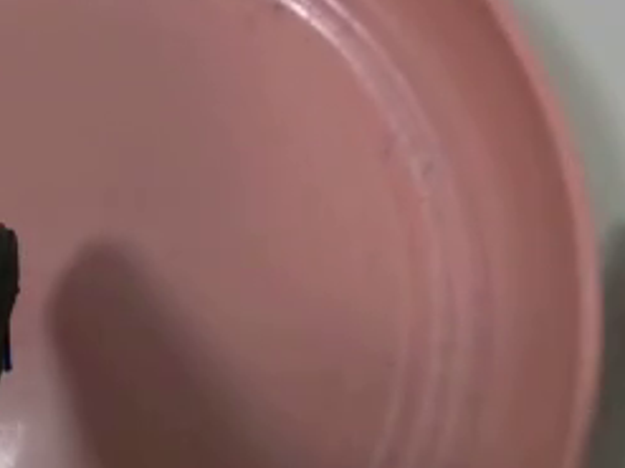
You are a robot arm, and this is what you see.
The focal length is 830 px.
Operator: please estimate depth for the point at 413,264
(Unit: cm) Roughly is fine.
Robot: 14
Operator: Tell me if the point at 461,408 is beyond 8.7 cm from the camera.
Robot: Yes
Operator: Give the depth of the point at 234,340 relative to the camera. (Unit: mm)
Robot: 145
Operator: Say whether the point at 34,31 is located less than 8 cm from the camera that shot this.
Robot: No
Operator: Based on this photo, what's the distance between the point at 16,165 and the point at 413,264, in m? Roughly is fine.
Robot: 0.08
